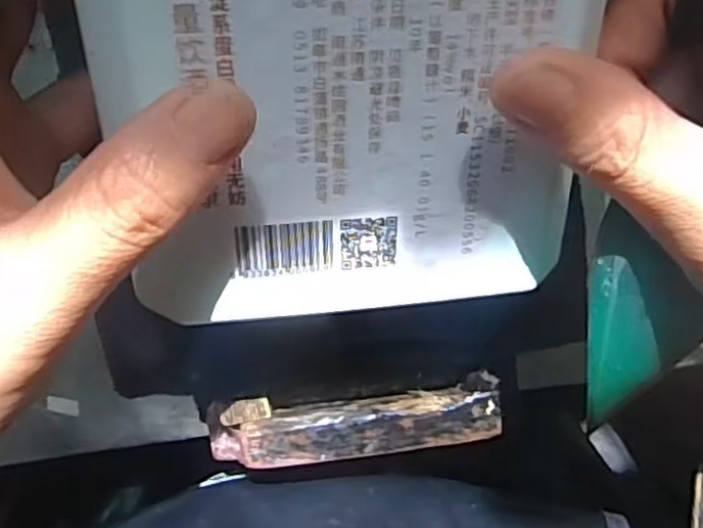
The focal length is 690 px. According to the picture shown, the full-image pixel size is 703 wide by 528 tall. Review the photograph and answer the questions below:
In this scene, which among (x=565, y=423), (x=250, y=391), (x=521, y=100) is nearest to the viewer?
(x=521, y=100)

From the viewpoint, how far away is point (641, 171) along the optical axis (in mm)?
135

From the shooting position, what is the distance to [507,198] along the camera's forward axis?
165 millimetres

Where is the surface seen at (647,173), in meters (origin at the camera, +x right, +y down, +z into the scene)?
(0.057, -0.017, 0.135)

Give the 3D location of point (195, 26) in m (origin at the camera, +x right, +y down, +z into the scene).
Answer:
(-0.030, -0.046, 0.134)

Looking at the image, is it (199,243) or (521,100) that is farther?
(199,243)

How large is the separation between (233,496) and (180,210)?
15.7cm

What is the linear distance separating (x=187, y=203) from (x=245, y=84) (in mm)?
30

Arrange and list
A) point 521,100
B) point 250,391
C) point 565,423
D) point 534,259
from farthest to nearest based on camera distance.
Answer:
1. point 565,423
2. point 250,391
3. point 534,259
4. point 521,100

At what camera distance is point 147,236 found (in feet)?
0.415

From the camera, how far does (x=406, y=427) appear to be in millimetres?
235

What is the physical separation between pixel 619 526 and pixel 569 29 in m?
0.173

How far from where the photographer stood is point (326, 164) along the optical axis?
0.154 meters

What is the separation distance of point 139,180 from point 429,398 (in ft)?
0.487

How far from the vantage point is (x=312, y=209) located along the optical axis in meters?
0.158

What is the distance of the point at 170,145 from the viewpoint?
123 mm

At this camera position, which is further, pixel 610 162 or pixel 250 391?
pixel 250 391

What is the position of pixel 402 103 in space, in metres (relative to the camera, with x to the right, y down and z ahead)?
(0.011, -0.034, 0.149)

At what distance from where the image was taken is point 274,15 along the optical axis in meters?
0.135

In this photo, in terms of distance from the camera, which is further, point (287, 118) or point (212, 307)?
point (212, 307)

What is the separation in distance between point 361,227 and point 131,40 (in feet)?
0.208

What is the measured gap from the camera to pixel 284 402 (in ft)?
0.797

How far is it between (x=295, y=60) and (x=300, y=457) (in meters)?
0.141
